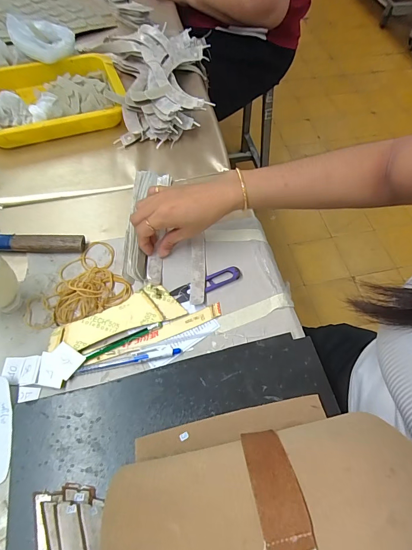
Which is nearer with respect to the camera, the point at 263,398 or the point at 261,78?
the point at 263,398

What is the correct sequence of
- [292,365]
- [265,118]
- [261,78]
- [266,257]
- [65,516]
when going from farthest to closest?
1. [265,118]
2. [261,78]
3. [266,257]
4. [292,365]
5. [65,516]

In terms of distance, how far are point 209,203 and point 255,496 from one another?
29.6 cm

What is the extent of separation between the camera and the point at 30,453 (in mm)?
291

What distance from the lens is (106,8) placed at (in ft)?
2.631

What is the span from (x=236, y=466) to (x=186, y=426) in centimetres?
11.1

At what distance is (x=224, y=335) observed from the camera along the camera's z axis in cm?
39.4

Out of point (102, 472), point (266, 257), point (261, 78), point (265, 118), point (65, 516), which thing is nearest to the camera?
point (65, 516)

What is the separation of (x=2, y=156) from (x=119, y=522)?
57.2 cm

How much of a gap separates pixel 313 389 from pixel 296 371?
0.88 inches

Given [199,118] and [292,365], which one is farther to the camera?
[199,118]

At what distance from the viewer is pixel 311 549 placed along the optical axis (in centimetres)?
15.7

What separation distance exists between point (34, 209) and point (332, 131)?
1.753 metres

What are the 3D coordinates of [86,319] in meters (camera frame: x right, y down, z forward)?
(-0.145, 0.054, 0.396)

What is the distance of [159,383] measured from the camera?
322 millimetres

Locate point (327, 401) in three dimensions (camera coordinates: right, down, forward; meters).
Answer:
(0.118, 0.123, 0.313)

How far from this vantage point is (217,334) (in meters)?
0.395

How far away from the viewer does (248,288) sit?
16.73 inches

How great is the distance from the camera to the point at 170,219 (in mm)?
393

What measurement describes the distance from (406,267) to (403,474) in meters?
1.314

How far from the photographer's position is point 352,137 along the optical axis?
70.42 inches

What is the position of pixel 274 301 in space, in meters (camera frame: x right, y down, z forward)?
(0.087, 0.033, 0.415)

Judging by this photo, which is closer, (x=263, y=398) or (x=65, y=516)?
(x=65, y=516)
